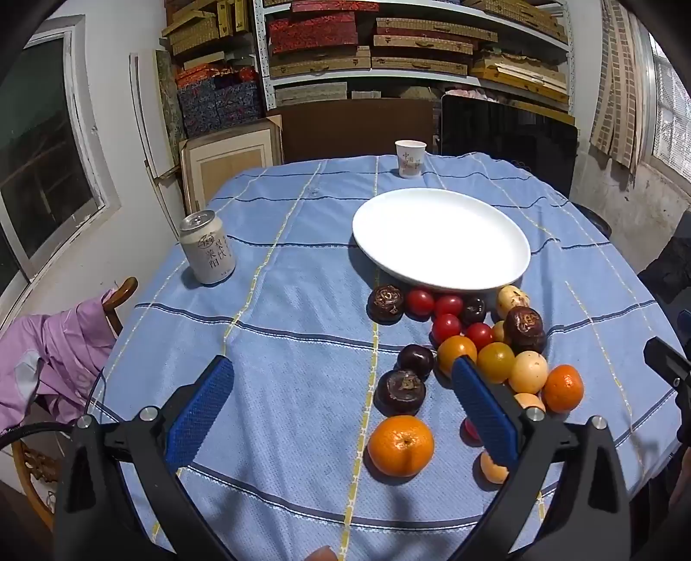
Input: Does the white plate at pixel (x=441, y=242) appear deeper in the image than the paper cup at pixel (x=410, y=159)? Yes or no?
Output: no
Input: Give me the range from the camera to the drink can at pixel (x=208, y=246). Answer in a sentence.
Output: It's about 0.307m away.
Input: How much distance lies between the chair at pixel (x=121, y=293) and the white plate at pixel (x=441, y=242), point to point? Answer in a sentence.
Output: They're about 0.691m apart.
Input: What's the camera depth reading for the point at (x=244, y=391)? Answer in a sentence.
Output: I'd say 0.221m.
